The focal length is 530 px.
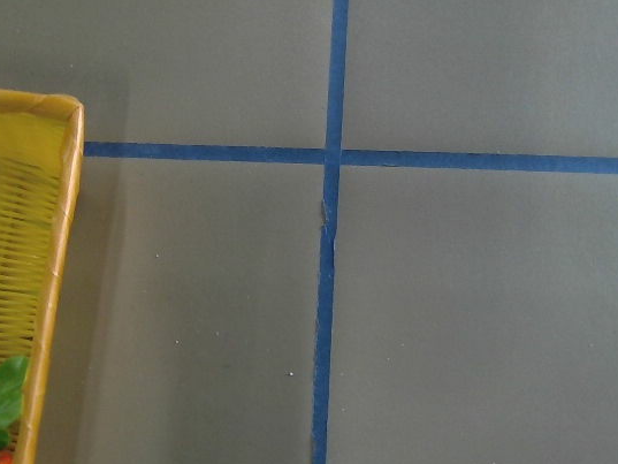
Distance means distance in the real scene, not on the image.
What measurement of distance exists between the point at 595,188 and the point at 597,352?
103 mm

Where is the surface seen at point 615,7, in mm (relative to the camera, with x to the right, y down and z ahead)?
(194, -143, 333)

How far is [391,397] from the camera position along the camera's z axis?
13.24 inches

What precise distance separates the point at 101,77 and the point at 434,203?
0.780 ft

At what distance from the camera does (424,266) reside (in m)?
0.338

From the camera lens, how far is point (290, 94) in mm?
351

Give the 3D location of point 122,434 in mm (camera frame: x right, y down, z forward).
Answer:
(-122, 133, 351)

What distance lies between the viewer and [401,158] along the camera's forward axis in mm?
343

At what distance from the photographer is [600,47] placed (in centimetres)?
33.3

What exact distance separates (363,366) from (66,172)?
210 mm

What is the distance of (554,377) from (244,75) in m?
0.277

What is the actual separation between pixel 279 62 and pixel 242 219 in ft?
0.348

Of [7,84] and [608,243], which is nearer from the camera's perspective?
[608,243]

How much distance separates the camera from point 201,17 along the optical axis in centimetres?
35.9

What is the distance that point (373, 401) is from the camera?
33.7 cm

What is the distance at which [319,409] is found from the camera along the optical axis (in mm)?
340

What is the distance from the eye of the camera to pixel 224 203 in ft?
1.155

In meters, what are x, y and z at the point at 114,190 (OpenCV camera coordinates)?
(-0.130, -0.028, 0.359)

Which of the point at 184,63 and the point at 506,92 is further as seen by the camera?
the point at 184,63

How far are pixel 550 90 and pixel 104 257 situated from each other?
1.015ft

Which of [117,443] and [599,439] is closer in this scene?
[599,439]
